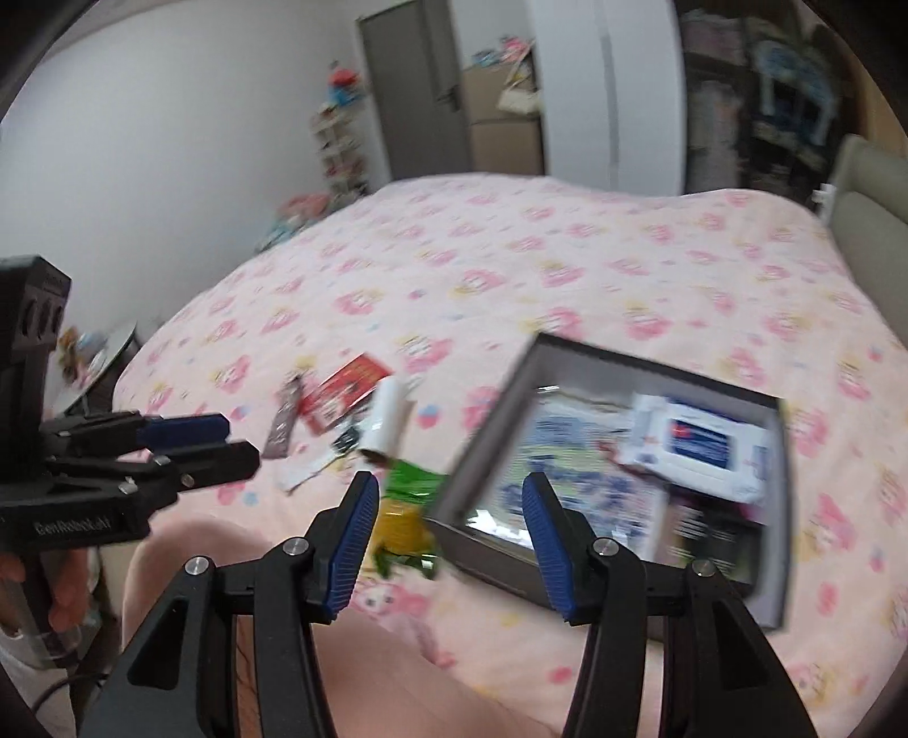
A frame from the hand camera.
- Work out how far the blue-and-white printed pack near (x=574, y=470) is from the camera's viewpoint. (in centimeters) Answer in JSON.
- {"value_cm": 30.9}
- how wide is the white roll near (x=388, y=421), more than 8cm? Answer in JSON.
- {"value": false}
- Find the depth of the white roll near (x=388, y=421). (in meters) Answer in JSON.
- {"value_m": 0.399}
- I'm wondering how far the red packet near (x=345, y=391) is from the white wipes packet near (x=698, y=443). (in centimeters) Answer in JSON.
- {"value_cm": 43.3}
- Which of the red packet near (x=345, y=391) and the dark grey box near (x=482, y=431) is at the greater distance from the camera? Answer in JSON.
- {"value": "red packet"}
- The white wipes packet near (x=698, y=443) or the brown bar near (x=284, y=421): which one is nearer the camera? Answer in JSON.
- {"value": "white wipes packet"}
